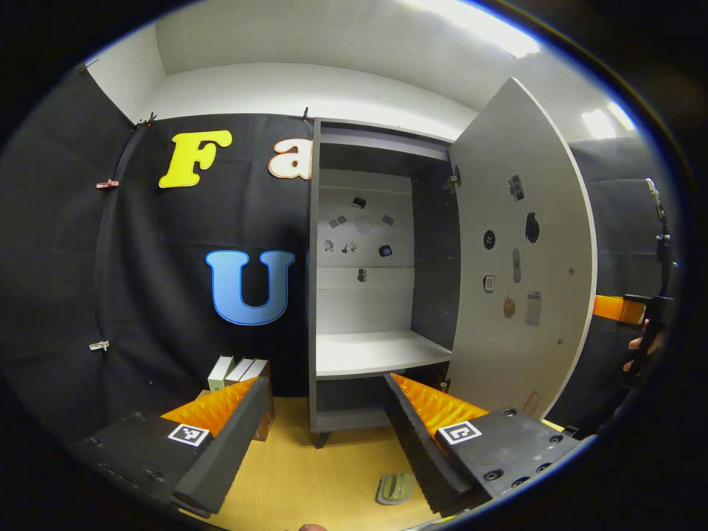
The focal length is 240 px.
Query: The surface at (330, 244) and the grey cabinet near (313, 295): distance, in mm? A rough figure will do.
Result: That's roughly 353 mm.
Query: The surface at (435, 222) and the surface at (434, 282): distance, in mm? A rough figure will do.
Result: That's roughly 205 mm.
Query: The surface at (370, 160) and the surface at (381, 153): distance, in mm? A rough figure will do.
Result: That's roughly 77 mm.
